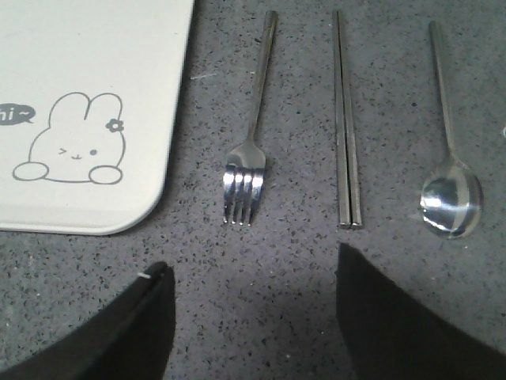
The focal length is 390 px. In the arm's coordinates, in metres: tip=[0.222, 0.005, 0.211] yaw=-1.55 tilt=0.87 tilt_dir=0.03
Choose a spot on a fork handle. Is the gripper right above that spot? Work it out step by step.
Fork handle: pixel (271, 16)
Going straight down, the gripper lands at: (262, 337)
Gap right in the image ≈ 0.013 m
Gap up in the image ≈ 0.239 m
Image right, in the arm's axes = (cos(yaw), sin(yaw)) = (cos(-1.55), sin(-1.55)) = (0.021, -1.000)
Image up, in the arm's axes = (-sin(yaw), cos(yaw)) = (1.000, 0.021)
Move = gap right × image right + gap up × image up = 0.013 × (0.021, -1.000) + 0.239 × (1.000, 0.021) = (0.239, -0.008) m
Goal = tip + move = (0.222, 0.005) + (0.239, -0.008) = (0.461, -0.003) m
Distance to move = √(0.239² + (-0.008)²) = 0.239 m
Lined up (within 0.02 m)? 0.239 ≥ 0.02, so no
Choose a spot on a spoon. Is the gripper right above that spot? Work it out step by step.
Spoon: pixel (452, 194)
Going straight down, the gripper lands at: (262, 337)
Gap right in the image ≈ 0.120 m
Gap up in the image ≈ 0.082 m
Image right, in the arm's axes = (cos(yaw), sin(yaw)) = (cos(-1.55), sin(-1.55)) = (0.021, -1.000)
Image up, in the arm's axes = (-sin(yaw), cos(yaw)) = (1.000, 0.021)
Move = gap right × image right + gap up × image up = 0.120 × (0.021, -1.000) + 0.082 × (1.000, 0.021) = (0.085, -0.118) m
Goal = tip + move = (0.222, 0.005) + (0.085, -0.118) = (0.307, -0.113) m
Distance to move = √(0.085² + (-0.118)²) = 0.145 m
Lined up (within 0.02 m)? 0.145 ≥ 0.02, so no
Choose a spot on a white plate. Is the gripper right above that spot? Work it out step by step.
White plate: pixel (92, 67)
Going straight down, the gripper lands at: (262, 337)
Gap right in the image ≈ -0.120 m
Gap up in the image ≈ 0.184 m
Image right, in the arm's axes = (cos(yaw), sin(yaw)) = (cos(-1.55), sin(-1.55)) = (0.021, -1.000)
Image up, in the arm's axes = (-sin(yaw), cos(yaw)) = (1.000, 0.021)
Move = gap right × image right + gap up × image up = -0.120 × (0.021, -1.000) + 0.184 × (1.000, 0.021) = (0.181, 0.124) m
Goal = tip + move = (0.222, 0.005) + (0.181, 0.124) = (0.403, 0.129) m
Distance to move = √(0.181² + 0.124²) = 0.219 m
Lined up (within 0.02 m)? 0.219 ≥ 0.02, so no
